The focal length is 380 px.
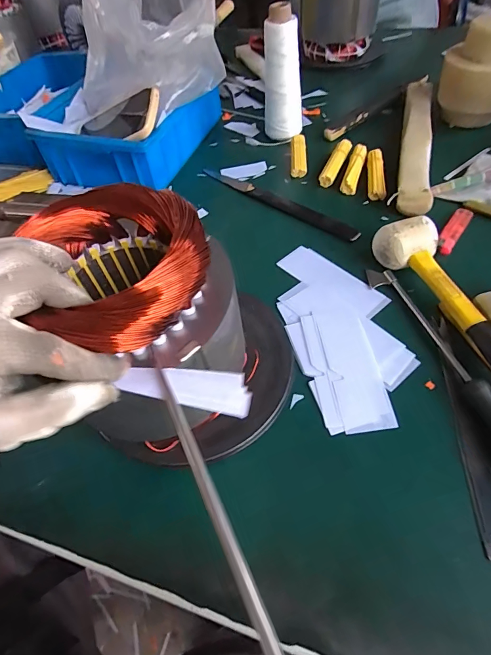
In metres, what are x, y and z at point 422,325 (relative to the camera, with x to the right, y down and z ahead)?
(0.177, -0.002, 0.381)

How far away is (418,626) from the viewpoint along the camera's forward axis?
24.3cm

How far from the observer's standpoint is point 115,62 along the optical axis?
1.639 ft

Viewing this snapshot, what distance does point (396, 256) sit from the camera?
40.3 centimetres

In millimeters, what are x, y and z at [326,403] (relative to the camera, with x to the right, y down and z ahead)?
(72, 68, 340)

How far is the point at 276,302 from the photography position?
417mm

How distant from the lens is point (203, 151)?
0.635m

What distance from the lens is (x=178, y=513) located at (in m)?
0.313

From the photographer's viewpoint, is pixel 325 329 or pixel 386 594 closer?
pixel 386 594

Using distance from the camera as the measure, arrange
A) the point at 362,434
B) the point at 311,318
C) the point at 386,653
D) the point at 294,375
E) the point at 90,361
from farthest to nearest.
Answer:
the point at 311,318
the point at 294,375
the point at 362,434
the point at 386,653
the point at 90,361

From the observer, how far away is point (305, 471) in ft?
1.027

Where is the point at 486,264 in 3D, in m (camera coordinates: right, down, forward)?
(0.285, -0.074, 0.450)

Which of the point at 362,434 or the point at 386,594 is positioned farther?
the point at 362,434

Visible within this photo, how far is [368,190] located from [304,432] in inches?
13.98

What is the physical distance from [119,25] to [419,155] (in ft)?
1.309

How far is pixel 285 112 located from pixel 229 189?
17.3cm

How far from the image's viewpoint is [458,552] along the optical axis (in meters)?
0.264

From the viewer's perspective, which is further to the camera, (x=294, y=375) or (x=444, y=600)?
(x=294, y=375)

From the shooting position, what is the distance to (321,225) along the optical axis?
491 millimetres

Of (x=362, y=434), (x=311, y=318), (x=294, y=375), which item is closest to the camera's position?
(x=362, y=434)

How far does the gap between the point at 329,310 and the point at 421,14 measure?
1025 millimetres

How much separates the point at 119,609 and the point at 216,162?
3.314ft

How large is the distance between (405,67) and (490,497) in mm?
868
